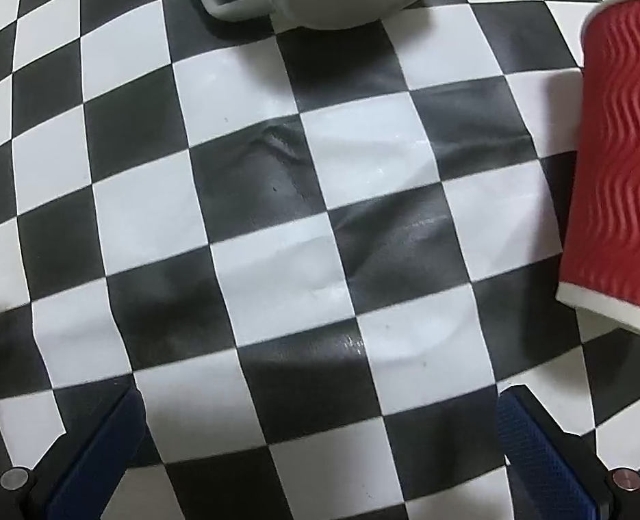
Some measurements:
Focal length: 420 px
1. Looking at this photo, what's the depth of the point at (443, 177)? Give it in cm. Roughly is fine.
15
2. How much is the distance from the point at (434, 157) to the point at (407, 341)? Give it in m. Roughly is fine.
0.07
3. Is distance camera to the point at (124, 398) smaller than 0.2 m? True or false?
True.
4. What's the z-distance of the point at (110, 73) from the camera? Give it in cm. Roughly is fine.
15
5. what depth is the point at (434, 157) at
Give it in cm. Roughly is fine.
15
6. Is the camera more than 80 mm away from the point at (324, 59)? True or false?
True.
